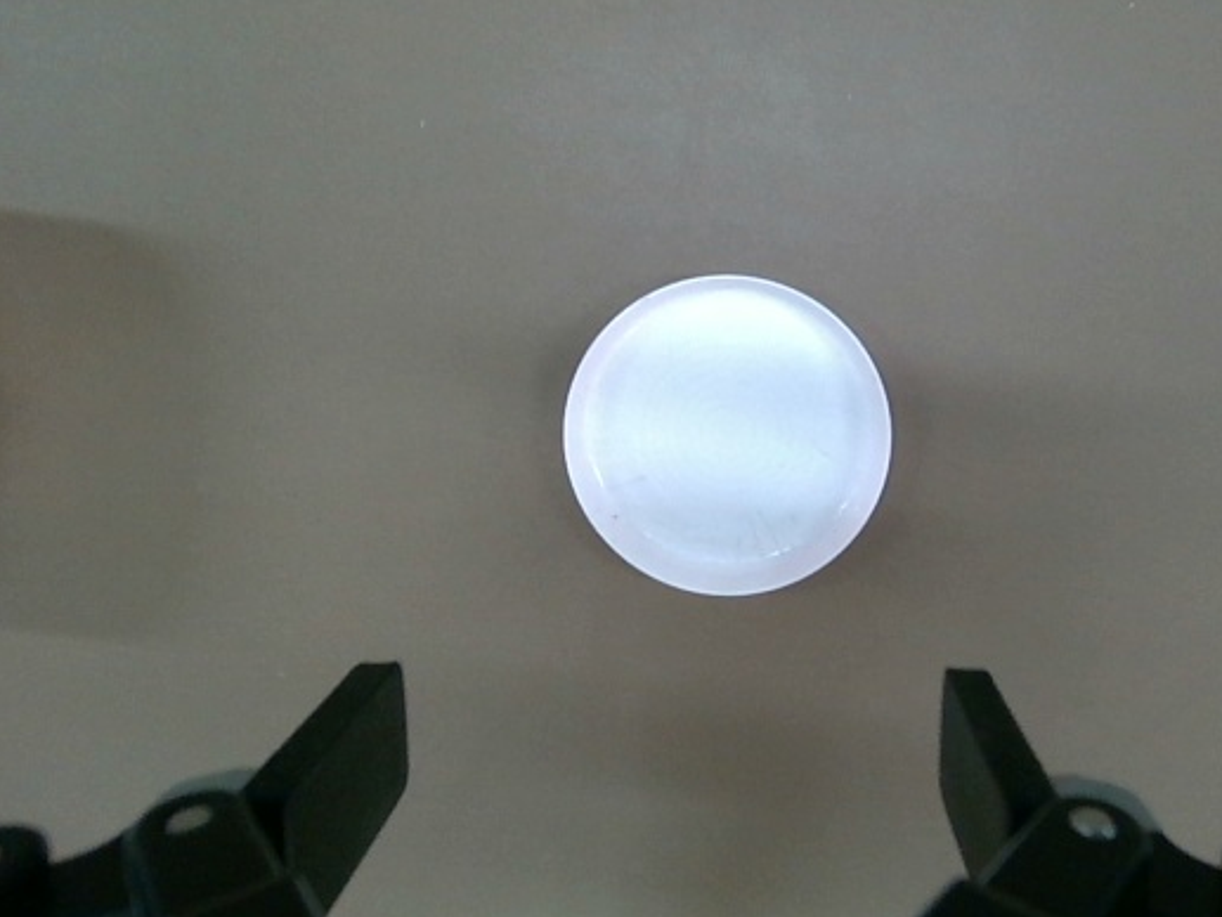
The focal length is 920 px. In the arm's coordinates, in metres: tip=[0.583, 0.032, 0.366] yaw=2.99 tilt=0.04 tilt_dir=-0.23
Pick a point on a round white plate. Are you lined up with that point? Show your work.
Round white plate: at (729, 407)
Going straight down, the gripper lands at: (746, 391)
Error right in the image ≈ -0.010 m
Error up in the image ≈ -0.009 m
Image right, in the arm's axes = (cos(yaw), sin(yaw)) = (cos(2.99), sin(2.99)) = (-0.989, 0.151)
Image up, in the arm's axes = (-sin(yaw), cos(yaw)) = (-0.151, -0.989)
Move = error right × image right + error up × image up = -0.010 × (-0.989, 0.151) + (-0.009) × (-0.151, -0.989) = (0.011, 0.007) m
Target = tip + move = (0.583, 0.032) + (0.011, 0.007) = (0.594, 0.039) m
Length of the move = √(0.011² + 0.007²) = 0.013 m
Lined up (within 0.02 m)? 0.013 < 0.02, so yes
